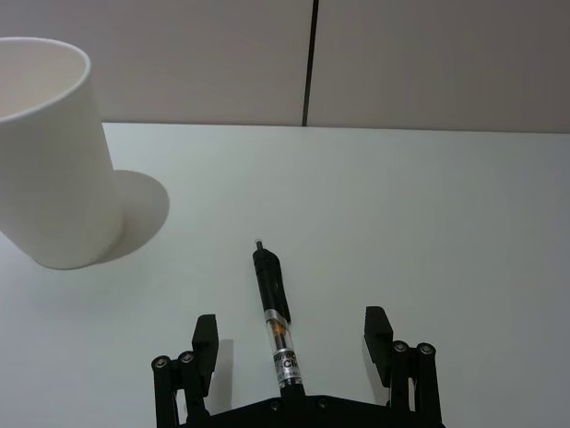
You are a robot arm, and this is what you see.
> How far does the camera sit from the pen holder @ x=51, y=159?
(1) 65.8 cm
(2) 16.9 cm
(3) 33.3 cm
(2) 16.9 cm
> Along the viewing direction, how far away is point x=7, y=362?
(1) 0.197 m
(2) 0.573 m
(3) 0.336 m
(1) 0.197 m
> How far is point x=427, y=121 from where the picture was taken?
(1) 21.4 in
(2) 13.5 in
(2) 13.5 in
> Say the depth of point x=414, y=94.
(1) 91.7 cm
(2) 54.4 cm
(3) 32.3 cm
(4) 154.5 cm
(3) 32.3 cm
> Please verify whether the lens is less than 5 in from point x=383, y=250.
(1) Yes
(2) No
(2) No
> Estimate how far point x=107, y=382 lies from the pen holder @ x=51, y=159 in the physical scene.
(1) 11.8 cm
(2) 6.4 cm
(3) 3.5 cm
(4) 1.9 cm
(1) 11.8 cm
